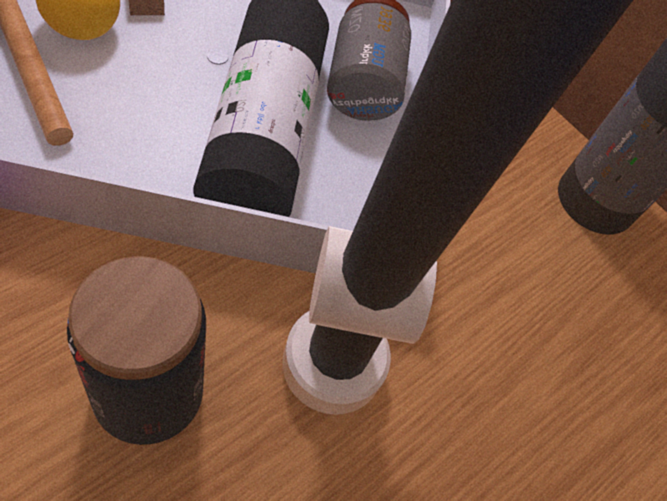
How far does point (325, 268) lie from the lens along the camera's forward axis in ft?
1.446

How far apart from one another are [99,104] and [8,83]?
0.293 feet

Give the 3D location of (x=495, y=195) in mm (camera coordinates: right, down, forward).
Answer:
(168, -57, 730)

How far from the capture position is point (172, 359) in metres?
0.425

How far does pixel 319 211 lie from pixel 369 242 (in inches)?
11.97

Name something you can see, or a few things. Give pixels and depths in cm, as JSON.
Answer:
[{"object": "coin", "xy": [218, 56], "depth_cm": 75.4}, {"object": "jar", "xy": [139, 347], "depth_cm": 42.4}]

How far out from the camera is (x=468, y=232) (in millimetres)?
700

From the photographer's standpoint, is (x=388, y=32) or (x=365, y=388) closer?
(x=365, y=388)

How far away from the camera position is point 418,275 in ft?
1.312

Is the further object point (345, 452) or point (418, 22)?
point (418, 22)

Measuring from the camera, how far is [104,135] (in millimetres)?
679

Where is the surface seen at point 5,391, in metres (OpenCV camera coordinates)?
(-0.254, 0.109, 0.545)

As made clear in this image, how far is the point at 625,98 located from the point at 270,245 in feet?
1.134

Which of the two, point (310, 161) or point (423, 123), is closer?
point (423, 123)

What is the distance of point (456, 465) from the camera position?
0.578 metres

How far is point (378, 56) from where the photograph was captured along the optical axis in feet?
2.251

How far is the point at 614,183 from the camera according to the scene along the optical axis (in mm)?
669

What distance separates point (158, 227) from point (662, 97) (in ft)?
1.447
